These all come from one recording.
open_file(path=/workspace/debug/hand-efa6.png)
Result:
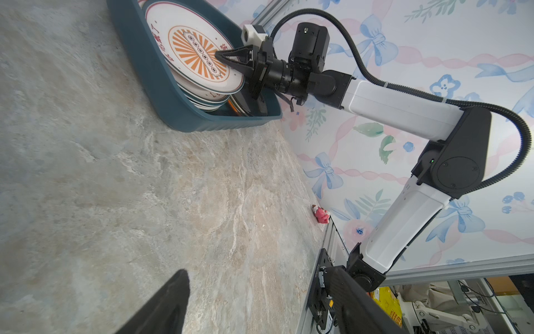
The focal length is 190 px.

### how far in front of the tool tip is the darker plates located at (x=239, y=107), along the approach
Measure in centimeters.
36.5 centimeters

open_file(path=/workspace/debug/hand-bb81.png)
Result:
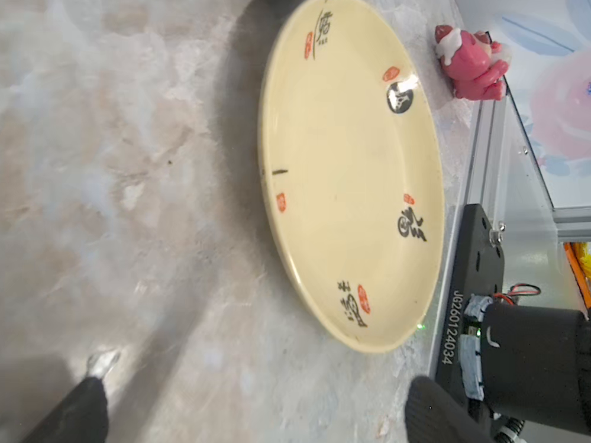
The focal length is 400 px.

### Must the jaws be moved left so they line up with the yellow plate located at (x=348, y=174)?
No

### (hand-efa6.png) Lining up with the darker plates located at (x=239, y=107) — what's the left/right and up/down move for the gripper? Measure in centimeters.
Left by 5.1 centimeters and up by 1.8 centimeters

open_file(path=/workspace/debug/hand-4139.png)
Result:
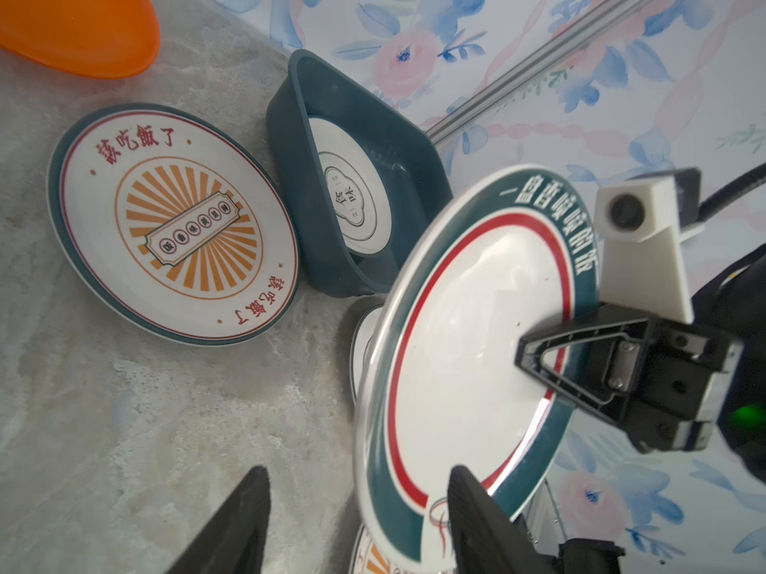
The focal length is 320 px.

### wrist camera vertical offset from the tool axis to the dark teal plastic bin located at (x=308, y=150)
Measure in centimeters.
Up by 6.4 centimeters

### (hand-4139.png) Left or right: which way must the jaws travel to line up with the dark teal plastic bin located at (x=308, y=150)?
Left

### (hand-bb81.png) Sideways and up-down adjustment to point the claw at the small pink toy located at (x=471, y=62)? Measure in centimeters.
Right by 15.5 centimeters and up by 2.0 centimeters

